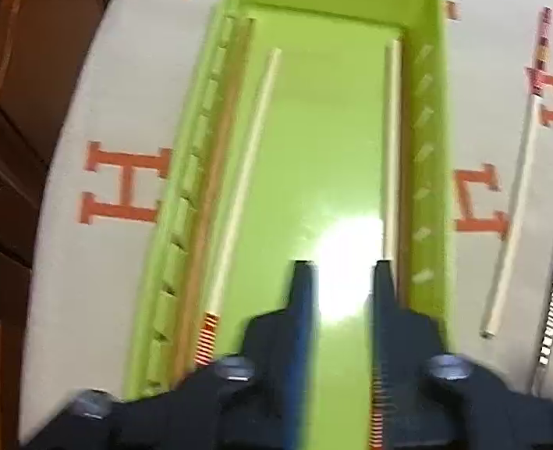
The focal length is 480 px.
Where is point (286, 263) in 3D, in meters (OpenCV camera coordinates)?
(0.005, 0.018, 0.227)

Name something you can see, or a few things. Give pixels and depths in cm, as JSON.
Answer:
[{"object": "H-patterned cloth", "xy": [123, 184], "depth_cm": 23.5}, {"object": "green tray", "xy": [427, 20], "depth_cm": 24.1}]

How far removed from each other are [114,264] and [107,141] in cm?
6.5

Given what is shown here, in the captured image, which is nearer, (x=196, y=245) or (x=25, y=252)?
(x=196, y=245)

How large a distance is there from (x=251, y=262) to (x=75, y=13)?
0.372 m

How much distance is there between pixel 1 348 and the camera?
32.6 cm

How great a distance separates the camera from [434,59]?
0.733 feet

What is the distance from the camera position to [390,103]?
0.838 ft

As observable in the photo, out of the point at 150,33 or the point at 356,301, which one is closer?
the point at 356,301

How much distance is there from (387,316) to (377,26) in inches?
8.98

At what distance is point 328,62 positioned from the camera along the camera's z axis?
26.3 cm

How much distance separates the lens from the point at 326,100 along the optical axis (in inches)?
10.07

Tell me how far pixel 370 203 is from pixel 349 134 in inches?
1.58

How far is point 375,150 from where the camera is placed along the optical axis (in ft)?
0.810

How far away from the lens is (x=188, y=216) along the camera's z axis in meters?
0.213

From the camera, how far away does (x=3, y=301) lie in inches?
13.18

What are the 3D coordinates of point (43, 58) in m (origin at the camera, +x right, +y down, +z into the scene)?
(-0.219, -0.140, 0.384)

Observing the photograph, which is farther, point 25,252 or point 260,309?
point 25,252
